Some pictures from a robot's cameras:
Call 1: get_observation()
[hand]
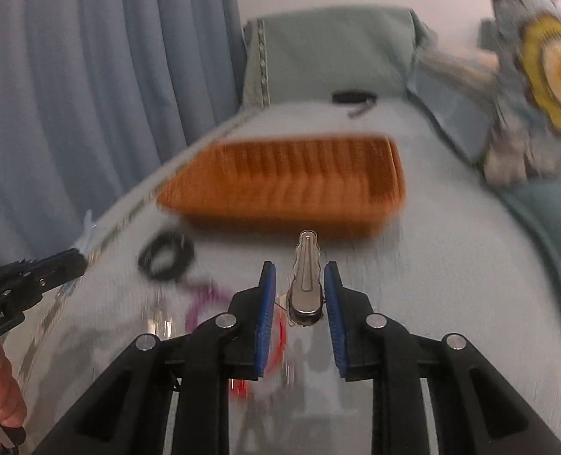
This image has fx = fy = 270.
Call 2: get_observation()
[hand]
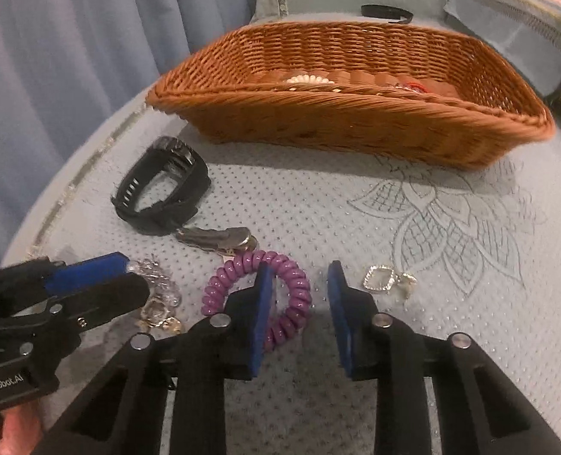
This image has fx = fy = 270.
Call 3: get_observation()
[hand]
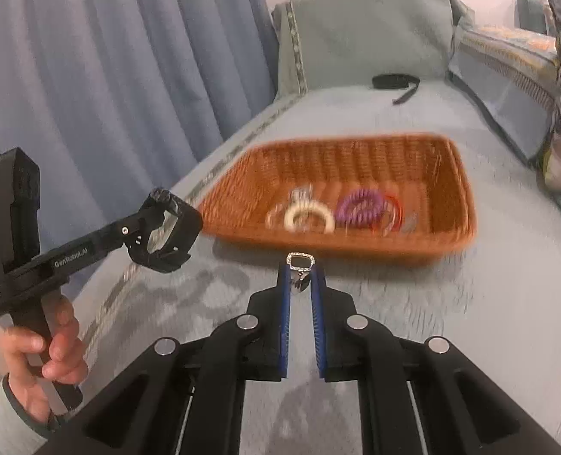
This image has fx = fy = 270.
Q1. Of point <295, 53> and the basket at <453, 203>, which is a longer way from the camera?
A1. point <295, 53>

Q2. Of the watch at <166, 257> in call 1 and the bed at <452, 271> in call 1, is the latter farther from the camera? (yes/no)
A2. No.

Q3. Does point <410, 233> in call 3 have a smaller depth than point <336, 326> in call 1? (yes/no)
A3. No.

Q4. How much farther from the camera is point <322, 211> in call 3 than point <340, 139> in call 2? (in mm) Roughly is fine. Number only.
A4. 123

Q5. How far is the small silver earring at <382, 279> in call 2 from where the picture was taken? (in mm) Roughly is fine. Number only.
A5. 121

